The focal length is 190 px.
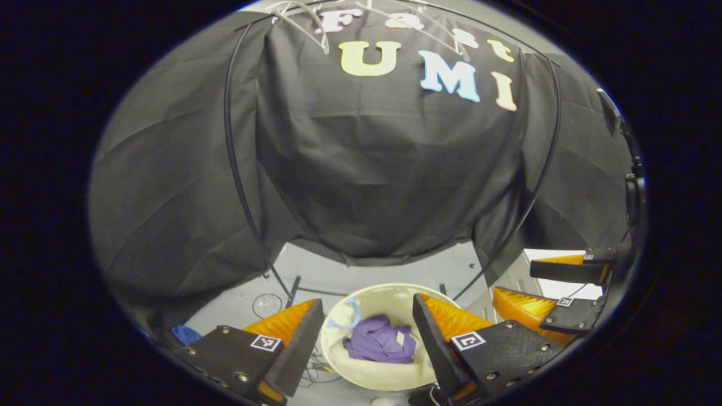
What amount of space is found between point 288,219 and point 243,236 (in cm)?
33.2

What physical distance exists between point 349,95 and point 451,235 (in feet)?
3.70

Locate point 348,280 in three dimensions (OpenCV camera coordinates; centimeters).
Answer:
(-8.1, 56.7, 112.0)

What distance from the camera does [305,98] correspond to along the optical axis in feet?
2.57

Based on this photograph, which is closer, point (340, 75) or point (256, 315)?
point (340, 75)

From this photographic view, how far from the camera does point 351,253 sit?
117.3 cm

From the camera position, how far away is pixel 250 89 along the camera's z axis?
0.76m

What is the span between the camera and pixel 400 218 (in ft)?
3.37

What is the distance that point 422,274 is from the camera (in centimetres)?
116.3

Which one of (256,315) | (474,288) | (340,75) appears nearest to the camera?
(340,75)

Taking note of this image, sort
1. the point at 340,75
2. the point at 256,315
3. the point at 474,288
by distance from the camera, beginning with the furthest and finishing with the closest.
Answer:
the point at 474,288 > the point at 256,315 > the point at 340,75

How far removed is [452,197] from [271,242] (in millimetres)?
1189

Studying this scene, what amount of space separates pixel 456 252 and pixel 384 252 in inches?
24.80

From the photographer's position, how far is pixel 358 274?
3.790ft

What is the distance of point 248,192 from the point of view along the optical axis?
36.73 inches

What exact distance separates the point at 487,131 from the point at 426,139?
0.37 metres

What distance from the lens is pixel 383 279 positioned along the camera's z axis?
1.13 meters

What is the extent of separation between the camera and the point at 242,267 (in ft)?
3.22

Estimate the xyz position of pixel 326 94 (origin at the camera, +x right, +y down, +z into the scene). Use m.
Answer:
(-0.169, -0.607, 0.765)

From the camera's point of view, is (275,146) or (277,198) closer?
(275,146)

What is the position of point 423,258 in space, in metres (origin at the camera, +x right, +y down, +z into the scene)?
(0.450, 0.453, 1.250)

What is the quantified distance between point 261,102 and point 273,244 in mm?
1047

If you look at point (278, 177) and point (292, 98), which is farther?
point (278, 177)
